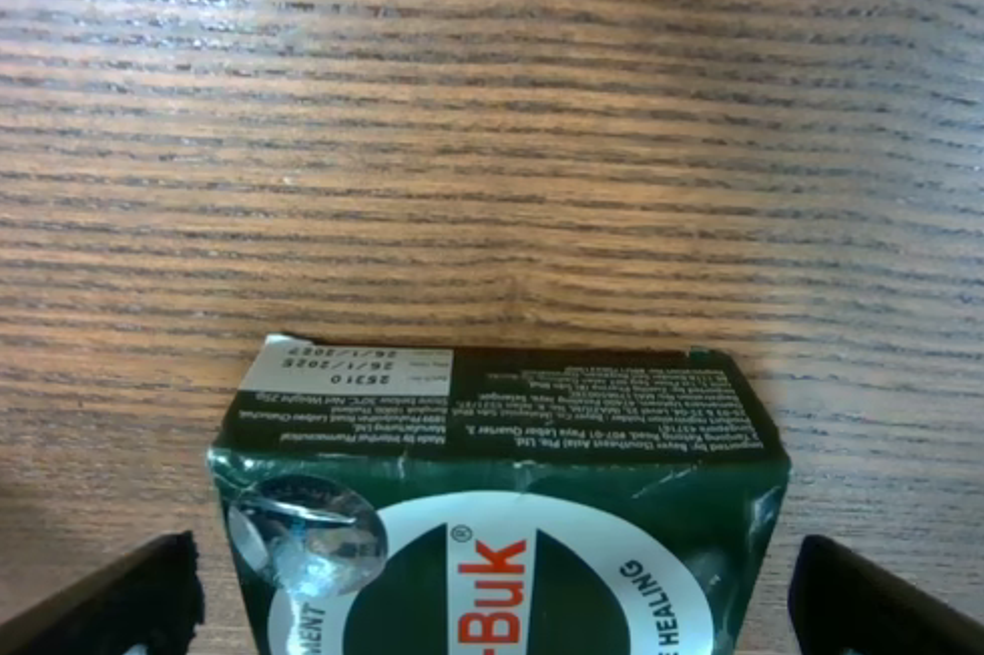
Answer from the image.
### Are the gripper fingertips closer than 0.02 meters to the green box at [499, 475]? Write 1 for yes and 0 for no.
0

